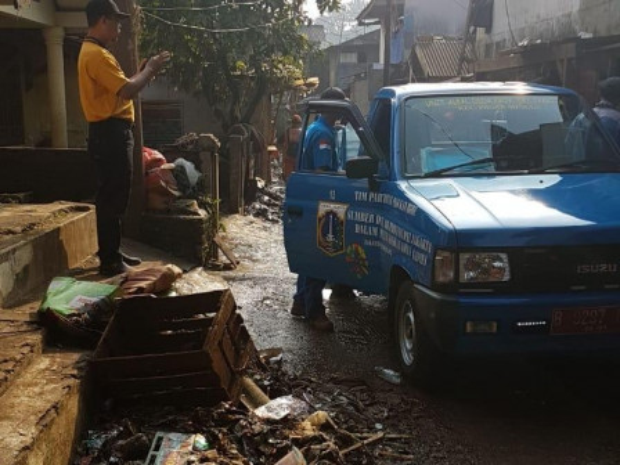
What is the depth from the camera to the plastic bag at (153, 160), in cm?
734.0
